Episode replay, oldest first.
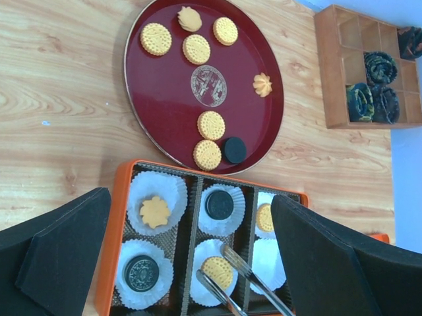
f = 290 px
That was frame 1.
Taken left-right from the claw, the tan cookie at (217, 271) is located 0.041 m to the right.
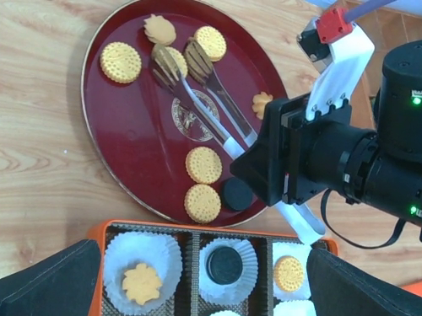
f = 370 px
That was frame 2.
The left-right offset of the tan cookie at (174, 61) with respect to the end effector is 0.039 m to the left.
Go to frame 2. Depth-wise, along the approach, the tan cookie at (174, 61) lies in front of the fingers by 0.322 m.
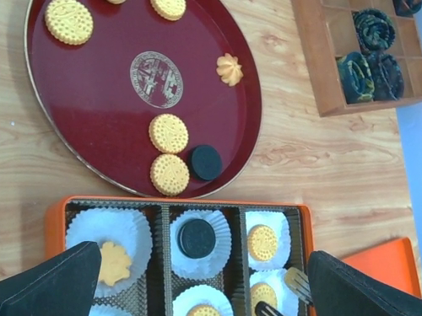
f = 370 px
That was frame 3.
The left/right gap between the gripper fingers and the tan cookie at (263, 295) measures 0.077 m to the right.
